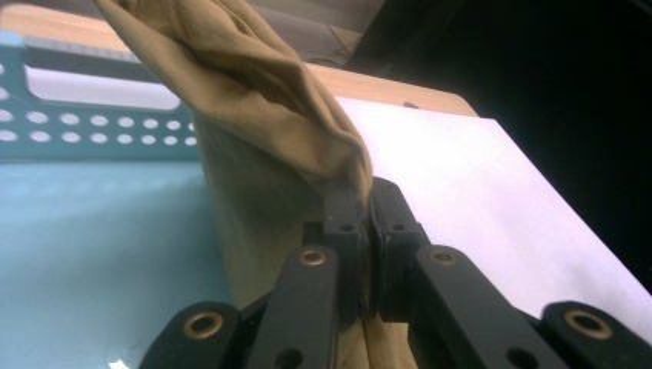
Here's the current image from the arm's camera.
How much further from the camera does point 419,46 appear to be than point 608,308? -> 1.020 meters
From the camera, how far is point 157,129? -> 0.237 meters
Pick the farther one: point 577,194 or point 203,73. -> point 577,194
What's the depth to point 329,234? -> 0.078 meters
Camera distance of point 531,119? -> 1.220 meters
